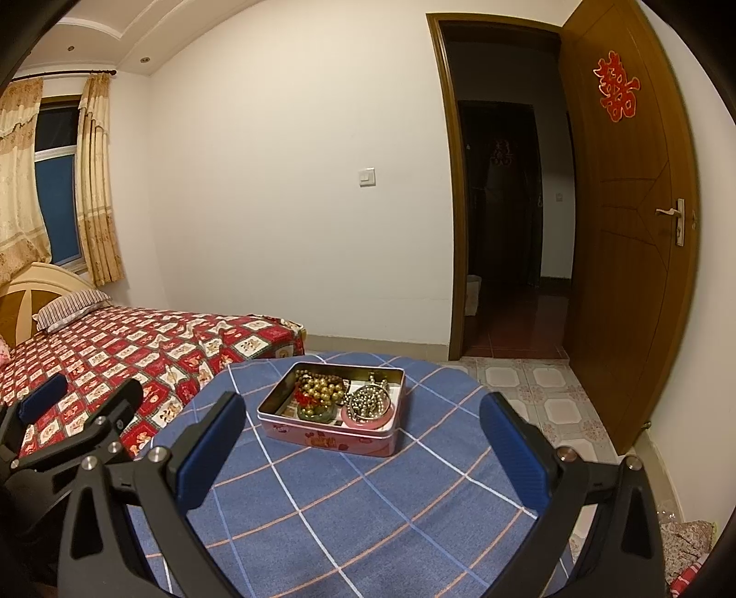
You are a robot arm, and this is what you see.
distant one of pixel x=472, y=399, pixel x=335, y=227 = pixel x=335, y=227
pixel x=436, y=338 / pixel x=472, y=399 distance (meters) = 1.23
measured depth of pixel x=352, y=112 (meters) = 1.23
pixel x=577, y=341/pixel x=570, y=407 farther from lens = pixel x=577, y=341
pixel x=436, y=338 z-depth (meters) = 1.60
